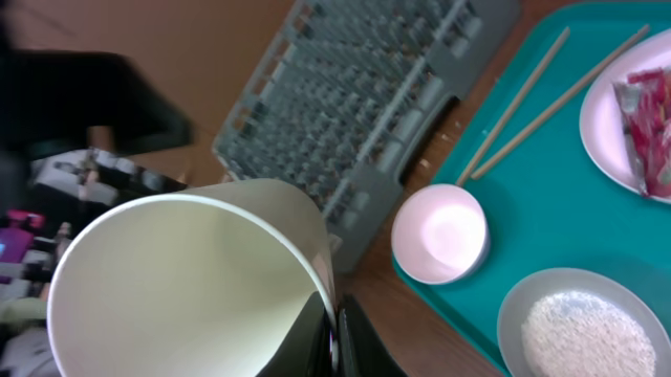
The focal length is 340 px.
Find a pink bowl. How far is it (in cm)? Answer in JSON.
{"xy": [438, 231], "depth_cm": 42.2}
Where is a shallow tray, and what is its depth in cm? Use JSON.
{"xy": [567, 219], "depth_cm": 35.2}
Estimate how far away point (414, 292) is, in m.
0.45
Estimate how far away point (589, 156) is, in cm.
33.8
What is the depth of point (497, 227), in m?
0.40
